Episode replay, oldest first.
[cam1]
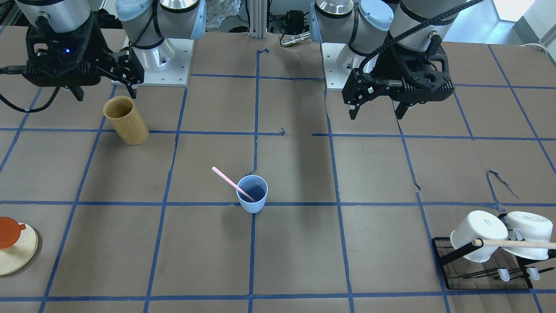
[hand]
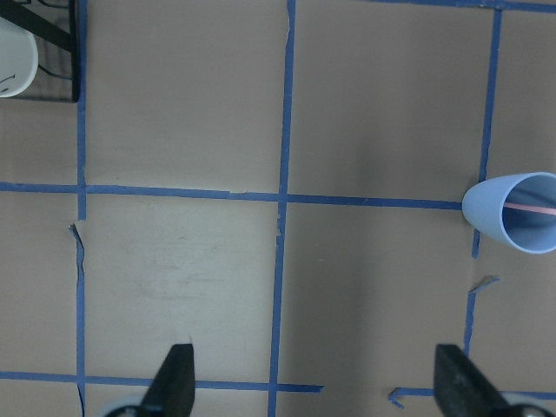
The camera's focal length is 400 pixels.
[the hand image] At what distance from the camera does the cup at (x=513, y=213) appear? Around 18.8 in.
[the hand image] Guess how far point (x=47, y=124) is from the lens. Around 18.5 in.
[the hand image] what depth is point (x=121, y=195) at Around 18.9 in.
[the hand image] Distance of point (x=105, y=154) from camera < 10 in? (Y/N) N.
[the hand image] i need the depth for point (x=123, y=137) Around 18.7 in.
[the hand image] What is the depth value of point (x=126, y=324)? Around 19.5 in.
